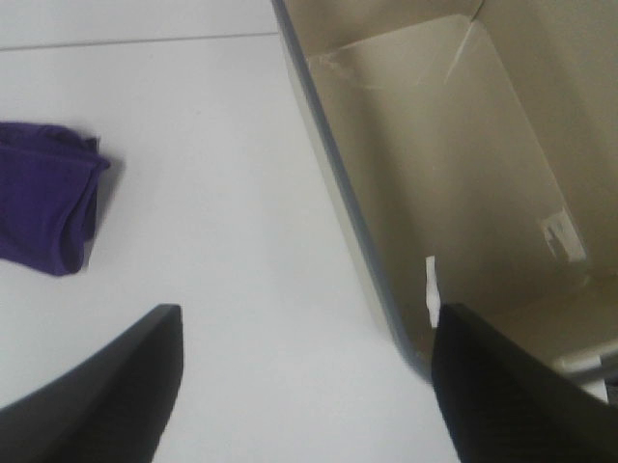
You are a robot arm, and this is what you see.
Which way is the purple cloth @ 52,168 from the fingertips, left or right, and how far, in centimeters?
The side offset from the fingertips to the purple cloth @ 52,168 works out to 22.9 cm left.
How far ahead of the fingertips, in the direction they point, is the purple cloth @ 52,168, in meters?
Counting only the direction the gripper points, the purple cloth @ 52,168 is ahead of the jaw tips by 0.337 m.
